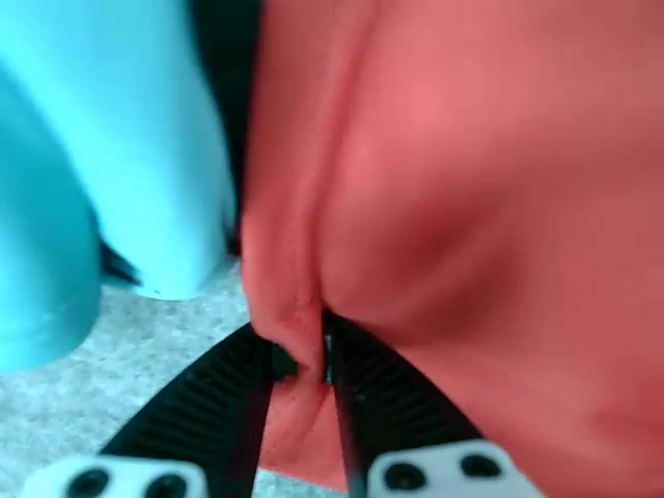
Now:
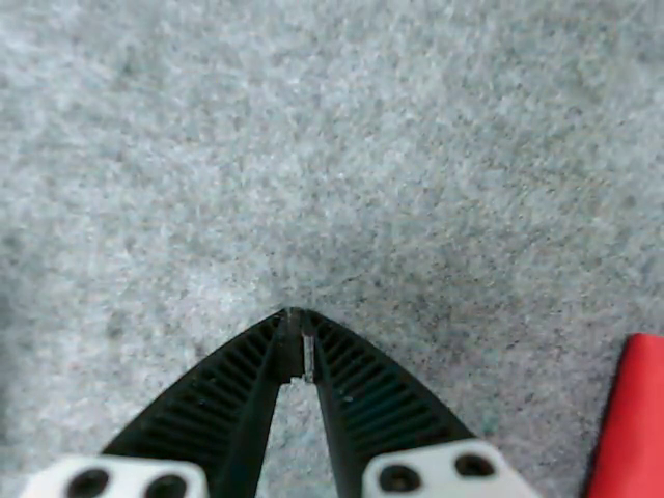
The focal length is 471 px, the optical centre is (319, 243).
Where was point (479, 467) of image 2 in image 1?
on the gripper
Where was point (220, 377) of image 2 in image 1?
on the gripper
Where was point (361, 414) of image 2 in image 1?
on the gripper
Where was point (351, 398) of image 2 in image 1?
on the gripper
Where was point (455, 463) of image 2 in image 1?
on the gripper
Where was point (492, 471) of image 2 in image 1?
on the gripper
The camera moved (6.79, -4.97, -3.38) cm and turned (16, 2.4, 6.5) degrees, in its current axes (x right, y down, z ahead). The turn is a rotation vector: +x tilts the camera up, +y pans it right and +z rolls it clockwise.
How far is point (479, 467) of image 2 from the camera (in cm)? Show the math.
Same point in image 1: it moves with the camera, so can't triangulate
Depth ≈ 7.7 cm
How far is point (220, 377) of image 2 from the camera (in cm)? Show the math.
Same point in image 1: it moves with the camera, so can't triangulate
Depth ≈ 9.7 cm
